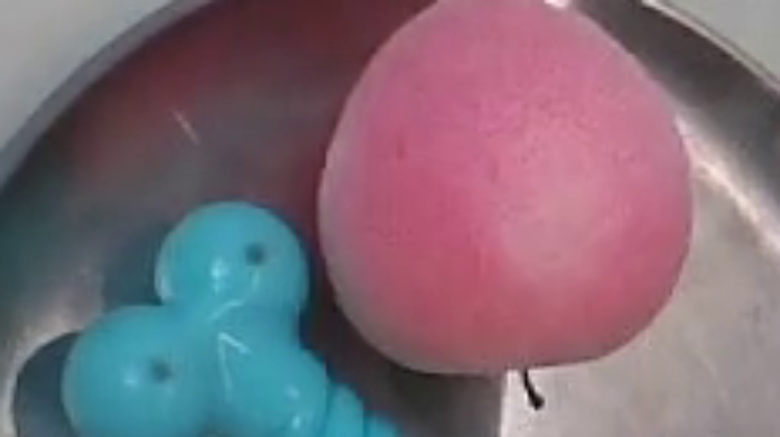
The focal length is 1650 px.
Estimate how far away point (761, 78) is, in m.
0.401
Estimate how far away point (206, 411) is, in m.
0.307
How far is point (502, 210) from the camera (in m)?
0.302
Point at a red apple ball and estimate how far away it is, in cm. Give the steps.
Pixel: (505, 213)
Edges: (321, 181), (687, 181)
Span in the image = 687 - 321 = 366 px
Actual span: about 7.2 cm
Distance = focal length * actual span / span in the image = 1650 * 7.2 / 366 = 32.5 cm
